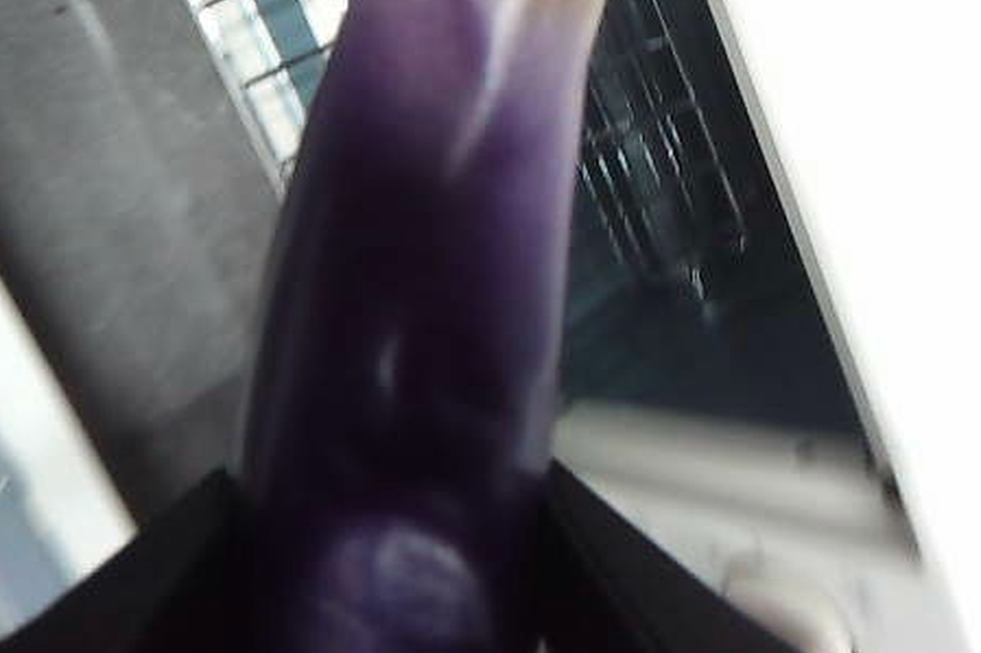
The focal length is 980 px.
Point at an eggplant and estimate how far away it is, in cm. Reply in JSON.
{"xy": [429, 333], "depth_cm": 9.5}
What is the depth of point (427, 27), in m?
0.097
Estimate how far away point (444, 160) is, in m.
0.095
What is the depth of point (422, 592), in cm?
9.3
